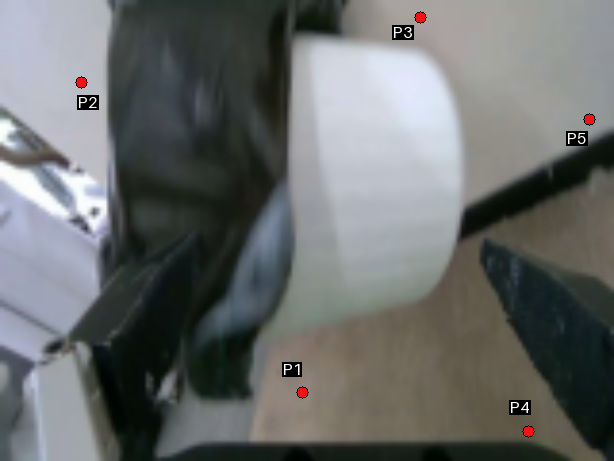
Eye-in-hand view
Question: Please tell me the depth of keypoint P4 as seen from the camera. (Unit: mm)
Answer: 405

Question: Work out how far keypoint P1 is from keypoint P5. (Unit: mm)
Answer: 679

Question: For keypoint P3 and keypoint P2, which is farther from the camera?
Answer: keypoint P2

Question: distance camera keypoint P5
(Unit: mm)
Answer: 436

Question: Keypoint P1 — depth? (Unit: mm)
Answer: 775

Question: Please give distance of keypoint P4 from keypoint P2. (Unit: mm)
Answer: 857

